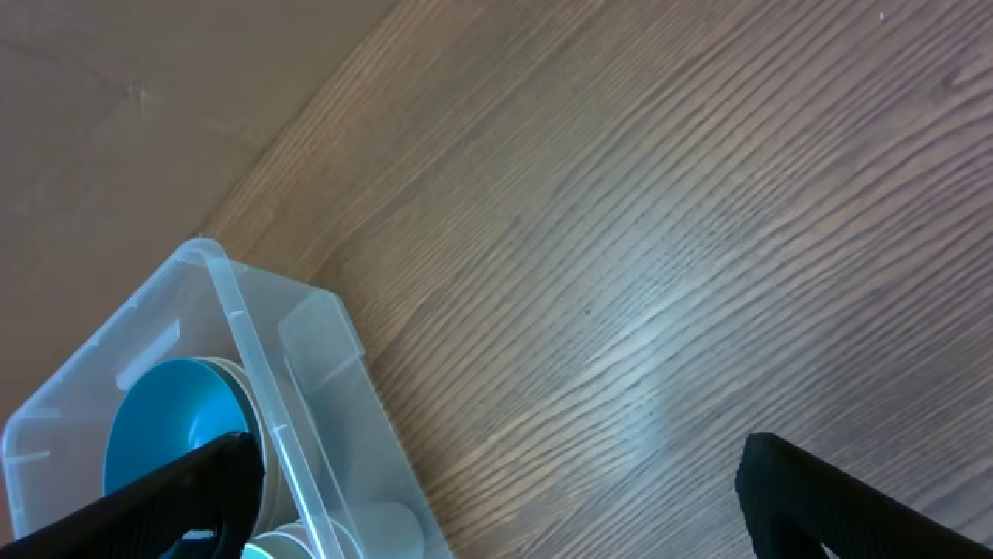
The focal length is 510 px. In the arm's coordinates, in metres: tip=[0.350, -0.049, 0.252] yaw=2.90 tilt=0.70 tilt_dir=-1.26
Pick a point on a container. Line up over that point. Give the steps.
Container: pixel (194, 294)
Going straight down, the gripper lands at: (652, 386)
Gap right in the image ~ -0.326 m
Gap up in the image ~ 0.063 m
Image right, in the arm's axes = (cos(yaw), sin(yaw)) = (cos(2.90), sin(2.90)) = (-0.971, 0.239)
Image up, in the arm's axes = (-sin(yaw), cos(yaw)) = (-0.239, -0.971)
Move = gap right * image right + gap up * image up = -0.326 * (-0.971, 0.239) + 0.063 * (-0.239, -0.971) = (0.301, -0.139) m
New position = tip + move = (0.350, -0.049) + (0.301, -0.139) = (0.651, -0.188) m
Distance to move = sqrt(0.301**2 + (-0.139)**2) = 0.332 m
Already lined up (within 0.02 m)? 0.332 >= 0.02, so no
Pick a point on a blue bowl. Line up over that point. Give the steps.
Blue bowl: pixel (180, 410)
Going straight down, the gripper lands at: (652, 386)
Gap right in the image ~ -0.387 m
Gap up in the image ~ -0.031 m
Image right, in the arm's axes = (cos(yaw), sin(yaw)) = (cos(2.90), sin(2.90)) = (-0.971, 0.239)
Image up, in the arm's axes = (-sin(yaw), cos(yaw)) = (-0.239, -0.971)
Move = gap right * image right + gap up * image up = -0.387 * (-0.971, 0.239) + (-0.031) * (-0.239, -0.971) = (0.383, -0.062) m
New position = tip + move = (0.350, -0.049) + (0.383, -0.062) = (0.733, -0.111) m
Distance to move = sqrt(0.383**2 + (-0.062)**2) = 0.388 m
Already lined up (within 0.02 m)? 0.388 >= 0.02, so no
